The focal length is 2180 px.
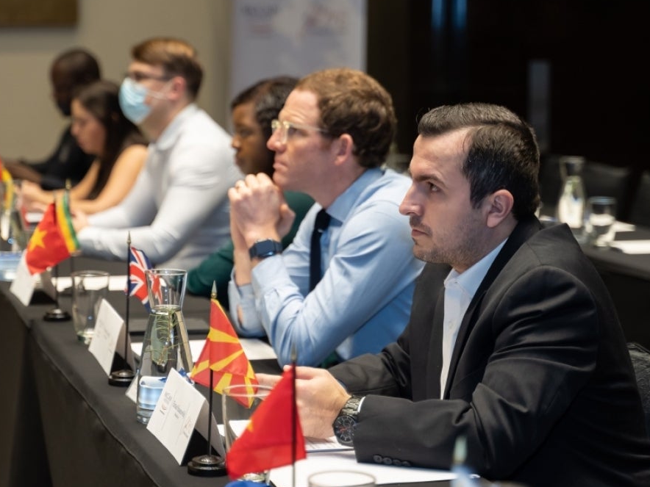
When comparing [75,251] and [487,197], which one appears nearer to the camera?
[487,197]

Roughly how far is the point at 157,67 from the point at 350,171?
9.74 ft

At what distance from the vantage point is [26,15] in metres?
13.8

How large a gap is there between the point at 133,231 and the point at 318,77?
2.19 meters

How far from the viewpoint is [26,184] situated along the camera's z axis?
990 centimetres

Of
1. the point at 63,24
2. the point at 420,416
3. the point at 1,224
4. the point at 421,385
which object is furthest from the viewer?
the point at 63,24

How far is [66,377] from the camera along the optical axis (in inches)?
167

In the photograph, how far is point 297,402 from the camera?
315cm

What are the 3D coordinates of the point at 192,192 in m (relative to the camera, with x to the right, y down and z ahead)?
(-0.44, -0.17, 7.18)

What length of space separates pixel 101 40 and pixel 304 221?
9059 mm

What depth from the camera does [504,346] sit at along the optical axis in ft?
10.3

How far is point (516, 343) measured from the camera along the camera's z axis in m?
3.09

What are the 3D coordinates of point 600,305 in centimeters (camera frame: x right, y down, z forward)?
(39, 9, 314)

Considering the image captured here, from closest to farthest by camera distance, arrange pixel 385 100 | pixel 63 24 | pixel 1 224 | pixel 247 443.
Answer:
pixel 247 443 < pixel 385 100 < pixel 1 224 < pixel 63 24

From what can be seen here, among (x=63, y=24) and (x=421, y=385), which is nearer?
(x=421, y=385)

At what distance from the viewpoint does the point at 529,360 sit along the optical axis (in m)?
3.03

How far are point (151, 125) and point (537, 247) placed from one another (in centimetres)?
469

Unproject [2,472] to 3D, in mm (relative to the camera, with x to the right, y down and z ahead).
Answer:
(-770, 548, 5212)

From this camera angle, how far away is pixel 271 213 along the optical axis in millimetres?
4990

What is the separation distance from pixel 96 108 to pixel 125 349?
5031mm

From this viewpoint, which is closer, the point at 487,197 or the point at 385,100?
the point at 487,197

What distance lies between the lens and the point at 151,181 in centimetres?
817

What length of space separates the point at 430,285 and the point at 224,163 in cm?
360
